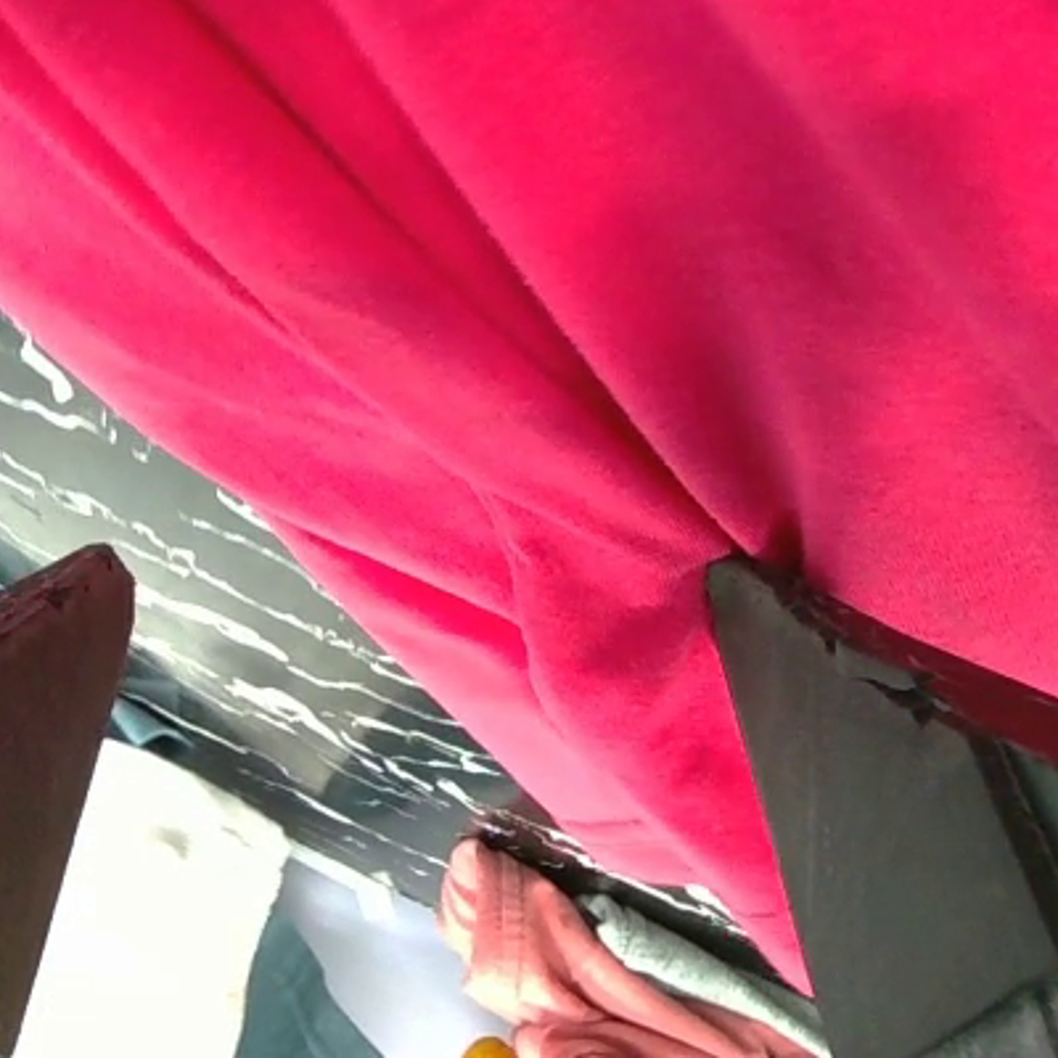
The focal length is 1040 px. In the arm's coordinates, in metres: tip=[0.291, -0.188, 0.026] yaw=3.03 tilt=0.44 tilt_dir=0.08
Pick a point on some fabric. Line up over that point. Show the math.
Fabric: at (636, 940)
Spot straight below the gripper: (429, 557)
Error right in the picture ≈ 0.065 m
Error up in the picture ≈ -0.220 m
Picture right, in the arm's axes = (cos(yaw), sin(yaw)) = (cos(3.03), sin(3.03)) = (-0.994, 0.111)
Picture up, in the arm's axes = (-sin(yaw), cos(yaw)) = (-0.111, -0.994)
Move = error right × picture right + error up × picture up = 0.065 × (-0.994, 0.111) + (-0.220) × (-0.111, -0.994) = (-0.040, 0.226) m
Target = tip + move = (0.291, -0.188) + (-0.040, 0.226) = (0.251, 0.038) m
Distance to move = √((-0.040)² + 0.226²) = 0.230 m
Lined up before the move (within 0.02 m)? 0.230 ≥ 0.02, so no
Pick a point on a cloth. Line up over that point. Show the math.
Cloth: at (543, 972)
Spot straight below the gripper: (429, 557)
Error right in the picture ≈ 0.043 m
Error up in the picture ≈ -0.232 m
Picture right, in the arm's axes = (cos(yaw), sin(yaw)) = (cos(3.03), sin(3.03)) = (-0.994, 0.111)
Picture up, in the arm's axes = (-sin(yaw), cos(yaw)) = (-0.111, -0.994)
Move = error right × picture right + error up × picture up = 0.043 × (-0.994, 0.111) + (-0.232) × (-0.111, -0.994) = (-0.017, 0.235) m
Target = tip + move = (0.291, -0.188) + (-0.017, 0.235) = (0.274, 0.047) m
Distance to move = √((-0.017)² + 0.235²) = 0.236 m
Lined up before the move (within 0.02 m)? 0.236 ≥ 0.02, so no
